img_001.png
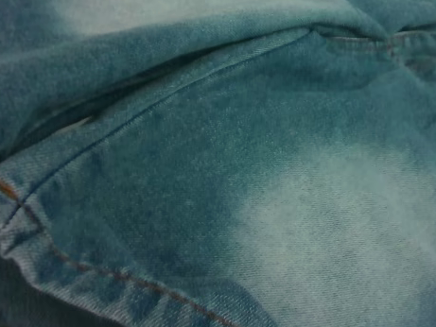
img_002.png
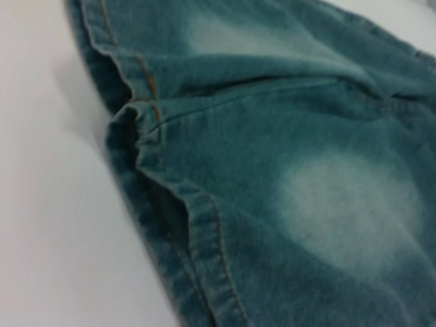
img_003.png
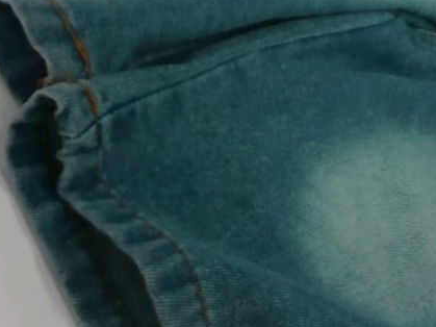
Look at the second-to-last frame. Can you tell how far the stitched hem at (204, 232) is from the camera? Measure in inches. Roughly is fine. 8
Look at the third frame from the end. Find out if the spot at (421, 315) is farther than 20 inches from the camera Nope.
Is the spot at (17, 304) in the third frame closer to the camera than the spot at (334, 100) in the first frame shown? Yep.
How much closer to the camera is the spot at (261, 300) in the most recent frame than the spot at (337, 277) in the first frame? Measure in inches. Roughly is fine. 2
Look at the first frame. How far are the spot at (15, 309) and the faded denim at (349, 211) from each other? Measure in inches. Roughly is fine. 7
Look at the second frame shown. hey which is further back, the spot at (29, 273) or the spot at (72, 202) spot at (72, 202)
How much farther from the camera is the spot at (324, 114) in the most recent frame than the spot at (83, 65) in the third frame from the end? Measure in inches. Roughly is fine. 3
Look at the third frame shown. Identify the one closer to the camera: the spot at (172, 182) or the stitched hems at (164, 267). stitched hems at (164, 267)
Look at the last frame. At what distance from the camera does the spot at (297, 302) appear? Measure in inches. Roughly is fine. 8
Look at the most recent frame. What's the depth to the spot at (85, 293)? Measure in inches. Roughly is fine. 8
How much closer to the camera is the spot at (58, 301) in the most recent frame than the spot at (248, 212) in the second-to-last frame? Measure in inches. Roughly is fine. 2
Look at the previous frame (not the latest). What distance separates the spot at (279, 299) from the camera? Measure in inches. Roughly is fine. 9
